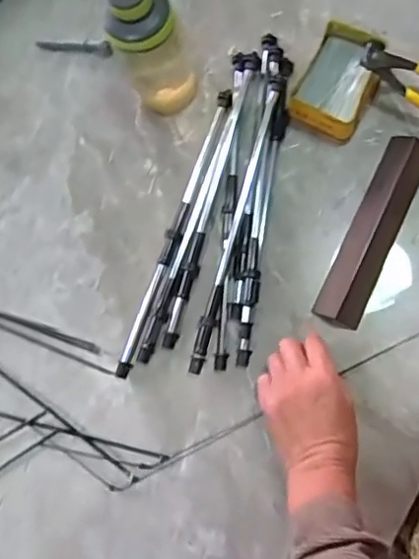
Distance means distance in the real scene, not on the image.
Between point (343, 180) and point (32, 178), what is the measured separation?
1.176 feet

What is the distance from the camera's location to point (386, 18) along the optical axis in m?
0.683

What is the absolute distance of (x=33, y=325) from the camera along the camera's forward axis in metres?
0.663

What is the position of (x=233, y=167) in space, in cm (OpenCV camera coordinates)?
(2.6, -12.5, 64.8)

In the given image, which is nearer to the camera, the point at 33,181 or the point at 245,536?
the point at 245,536

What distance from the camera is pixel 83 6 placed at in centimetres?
71.7

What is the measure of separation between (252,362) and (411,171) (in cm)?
27.2

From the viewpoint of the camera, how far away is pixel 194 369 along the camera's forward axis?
616 millimetres

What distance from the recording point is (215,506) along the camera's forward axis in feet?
2.003

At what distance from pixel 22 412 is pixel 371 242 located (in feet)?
1.327

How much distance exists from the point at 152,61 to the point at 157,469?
0.412 m

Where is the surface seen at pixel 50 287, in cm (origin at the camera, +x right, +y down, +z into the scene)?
(-17.1, 0.6, 66.9)

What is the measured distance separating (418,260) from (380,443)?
0.620 ft

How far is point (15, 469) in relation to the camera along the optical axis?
64.2 centimetres

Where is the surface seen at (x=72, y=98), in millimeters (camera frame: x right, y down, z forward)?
(-162, -216, 698)

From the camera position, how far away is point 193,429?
2.043ft

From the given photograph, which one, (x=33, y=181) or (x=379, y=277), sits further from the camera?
(x=33, y=181)

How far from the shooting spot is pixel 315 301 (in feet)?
2.047

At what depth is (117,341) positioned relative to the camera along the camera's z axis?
0.649 m

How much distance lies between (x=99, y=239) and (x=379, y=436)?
1.188ft
